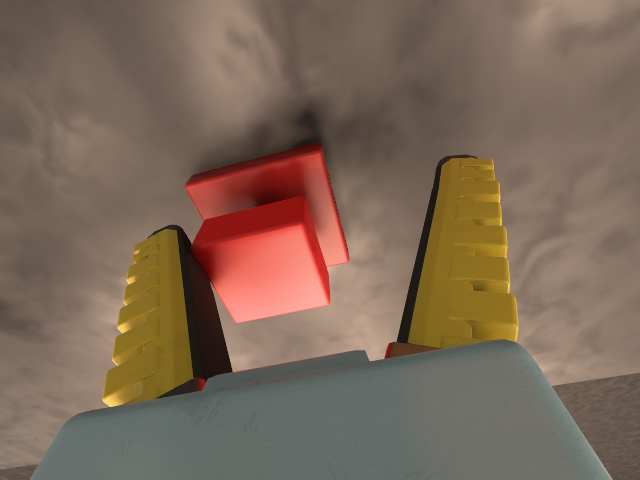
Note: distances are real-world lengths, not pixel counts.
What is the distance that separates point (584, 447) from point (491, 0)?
156 mm

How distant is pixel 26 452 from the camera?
0.345 metres

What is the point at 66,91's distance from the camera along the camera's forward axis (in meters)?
0.144

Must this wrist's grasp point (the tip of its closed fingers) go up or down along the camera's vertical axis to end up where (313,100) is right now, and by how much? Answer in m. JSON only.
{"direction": "up", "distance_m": 0.056}

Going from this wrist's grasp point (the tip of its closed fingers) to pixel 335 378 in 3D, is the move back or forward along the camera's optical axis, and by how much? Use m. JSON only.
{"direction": "back", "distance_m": 0.091}

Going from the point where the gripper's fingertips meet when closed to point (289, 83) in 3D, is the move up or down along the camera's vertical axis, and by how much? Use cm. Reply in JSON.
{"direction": "up", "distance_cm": 6.2}

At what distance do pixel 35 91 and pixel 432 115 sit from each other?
182 millimetres

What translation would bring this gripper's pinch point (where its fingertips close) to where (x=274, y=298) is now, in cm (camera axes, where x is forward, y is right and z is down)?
(0.5, -1.7, 3.5)

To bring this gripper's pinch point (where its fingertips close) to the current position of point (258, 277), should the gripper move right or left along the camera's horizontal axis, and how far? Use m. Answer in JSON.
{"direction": "left", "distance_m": 0.022}

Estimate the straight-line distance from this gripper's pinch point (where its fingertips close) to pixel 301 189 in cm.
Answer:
2.6

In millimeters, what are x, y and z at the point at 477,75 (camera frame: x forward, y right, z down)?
(144, 71, -74)

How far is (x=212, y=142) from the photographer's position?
159mm

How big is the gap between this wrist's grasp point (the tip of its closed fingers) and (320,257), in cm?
1.9

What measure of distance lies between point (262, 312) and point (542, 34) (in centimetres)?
17.2

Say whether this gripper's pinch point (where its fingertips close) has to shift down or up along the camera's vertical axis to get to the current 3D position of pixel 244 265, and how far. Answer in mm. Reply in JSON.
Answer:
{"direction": "down", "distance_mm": 19}

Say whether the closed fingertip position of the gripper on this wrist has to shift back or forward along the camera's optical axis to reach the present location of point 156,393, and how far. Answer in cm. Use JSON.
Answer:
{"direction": "back", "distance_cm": 7.2}

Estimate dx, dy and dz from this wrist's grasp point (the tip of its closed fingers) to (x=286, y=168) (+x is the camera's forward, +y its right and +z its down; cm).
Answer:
(1.2, -1.2, -2.5)

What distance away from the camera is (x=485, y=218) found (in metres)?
0.087

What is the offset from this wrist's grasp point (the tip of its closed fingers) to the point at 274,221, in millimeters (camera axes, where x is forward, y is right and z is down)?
(-13, -14, 1)

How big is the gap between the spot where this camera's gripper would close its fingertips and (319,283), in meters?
0.028
